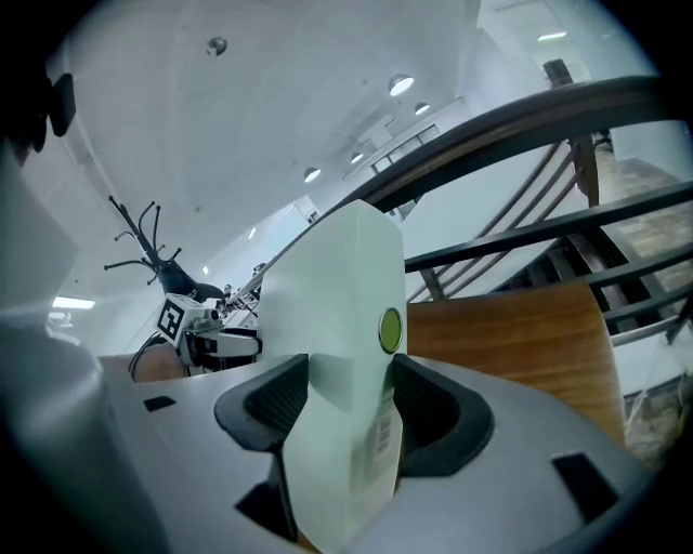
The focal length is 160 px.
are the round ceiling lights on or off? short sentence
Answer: The round ceiling lights are on.
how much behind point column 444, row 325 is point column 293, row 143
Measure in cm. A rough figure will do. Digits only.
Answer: 339
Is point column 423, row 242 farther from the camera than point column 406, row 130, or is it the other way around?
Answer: point column 406, row 130
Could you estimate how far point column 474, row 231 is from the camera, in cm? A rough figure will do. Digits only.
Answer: 141
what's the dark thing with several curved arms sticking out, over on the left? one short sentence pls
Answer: It looks like a coat rack.
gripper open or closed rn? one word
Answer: Closed
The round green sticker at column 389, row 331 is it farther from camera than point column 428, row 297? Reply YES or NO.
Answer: NO
